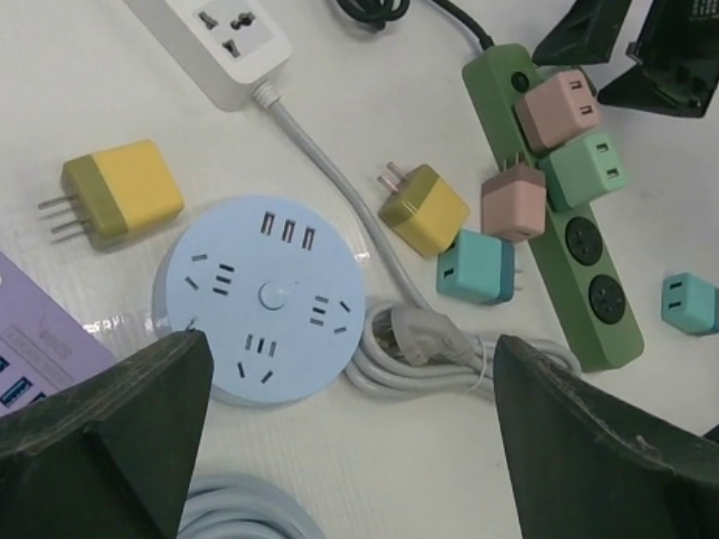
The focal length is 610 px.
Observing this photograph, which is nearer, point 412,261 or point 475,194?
point 412,261

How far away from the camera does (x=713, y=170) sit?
59.2 centimetres

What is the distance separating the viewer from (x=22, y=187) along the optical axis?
0.293m

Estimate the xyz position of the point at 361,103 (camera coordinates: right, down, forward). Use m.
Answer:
(0.001, -0.110, 0.403)

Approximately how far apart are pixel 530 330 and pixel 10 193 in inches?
12.89

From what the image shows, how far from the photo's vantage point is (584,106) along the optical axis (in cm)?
39.3

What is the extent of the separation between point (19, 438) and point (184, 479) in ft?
0.174

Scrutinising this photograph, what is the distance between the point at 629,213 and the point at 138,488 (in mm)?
493

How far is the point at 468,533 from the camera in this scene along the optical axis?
365 mm

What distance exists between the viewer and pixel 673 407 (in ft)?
1.583

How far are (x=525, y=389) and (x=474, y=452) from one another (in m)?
0.284

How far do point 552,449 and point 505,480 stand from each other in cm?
31.5

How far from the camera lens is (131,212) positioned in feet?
0.945

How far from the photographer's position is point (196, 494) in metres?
0.281

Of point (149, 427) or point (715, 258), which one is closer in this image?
point (149, 427)

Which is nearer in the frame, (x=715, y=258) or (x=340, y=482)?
(x=340, y=482)

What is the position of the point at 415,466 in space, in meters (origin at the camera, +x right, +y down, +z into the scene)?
(0.033, 0.117, 0.358)

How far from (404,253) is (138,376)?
0.949 ft

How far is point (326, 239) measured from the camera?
333mm

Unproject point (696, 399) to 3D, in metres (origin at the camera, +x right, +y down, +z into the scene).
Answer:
(0.283, 0.109, 0.500)

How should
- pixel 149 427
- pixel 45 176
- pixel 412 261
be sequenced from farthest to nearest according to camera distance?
1. pixel 412 261
2. pixel 45 176
3. pixel 149 427

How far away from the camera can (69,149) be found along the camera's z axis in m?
0.307

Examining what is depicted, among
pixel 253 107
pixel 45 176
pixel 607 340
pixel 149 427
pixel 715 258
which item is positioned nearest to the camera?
pixel 149 427
